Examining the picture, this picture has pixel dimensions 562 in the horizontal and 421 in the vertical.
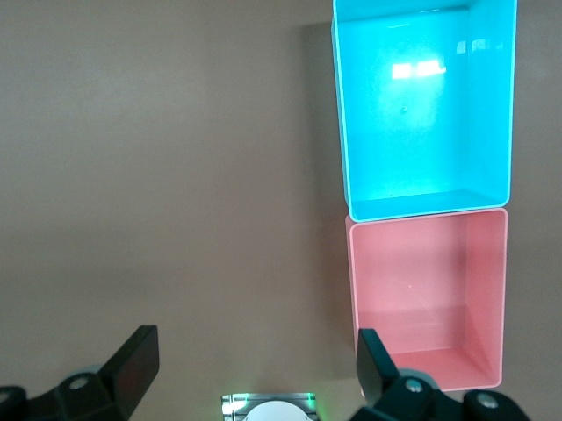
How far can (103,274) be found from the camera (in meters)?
0.645

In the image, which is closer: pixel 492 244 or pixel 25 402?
pixel 25 402

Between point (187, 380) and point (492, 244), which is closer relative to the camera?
point (492, 244)

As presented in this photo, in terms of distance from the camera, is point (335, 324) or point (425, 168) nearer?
point (425, 168)

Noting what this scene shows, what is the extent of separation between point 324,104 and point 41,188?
526 mm

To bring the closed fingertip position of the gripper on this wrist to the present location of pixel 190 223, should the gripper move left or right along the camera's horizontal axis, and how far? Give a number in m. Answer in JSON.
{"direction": "left", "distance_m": 0.159}

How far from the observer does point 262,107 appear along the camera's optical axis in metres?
0.574

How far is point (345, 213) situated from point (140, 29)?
1.513ft

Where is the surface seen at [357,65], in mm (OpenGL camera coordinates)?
(122, 241, -556)

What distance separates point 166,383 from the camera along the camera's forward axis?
0.699 meters

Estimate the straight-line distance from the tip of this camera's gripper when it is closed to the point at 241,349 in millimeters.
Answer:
562

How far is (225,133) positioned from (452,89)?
0.389m

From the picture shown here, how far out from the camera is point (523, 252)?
621 millimetres

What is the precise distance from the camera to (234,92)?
569mm

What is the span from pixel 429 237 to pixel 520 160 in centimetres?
20.0

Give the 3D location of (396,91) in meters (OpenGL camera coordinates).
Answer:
(0.189, 0.201, -0.564)

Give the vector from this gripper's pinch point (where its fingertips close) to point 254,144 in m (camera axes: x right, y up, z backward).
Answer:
(-0.039, 0.177, -0.424)

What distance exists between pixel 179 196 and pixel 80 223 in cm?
19.6

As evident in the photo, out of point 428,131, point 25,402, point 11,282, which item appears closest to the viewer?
point 25,402

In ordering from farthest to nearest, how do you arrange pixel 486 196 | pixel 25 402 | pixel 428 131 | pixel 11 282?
pixel 11 282 > pixel 428 131 > pixel 486 196 > pixel 25 402

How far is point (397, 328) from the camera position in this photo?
66.2 cm

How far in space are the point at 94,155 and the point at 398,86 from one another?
537 millimetres

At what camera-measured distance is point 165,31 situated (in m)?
0.548

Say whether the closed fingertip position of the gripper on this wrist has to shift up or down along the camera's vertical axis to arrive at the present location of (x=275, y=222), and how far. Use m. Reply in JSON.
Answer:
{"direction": "up", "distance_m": 0.041}

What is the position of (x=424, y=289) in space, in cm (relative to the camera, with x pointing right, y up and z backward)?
(26.8, -14.8, -64.2)

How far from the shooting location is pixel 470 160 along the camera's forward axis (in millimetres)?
576

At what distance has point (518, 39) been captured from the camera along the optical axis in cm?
54.1
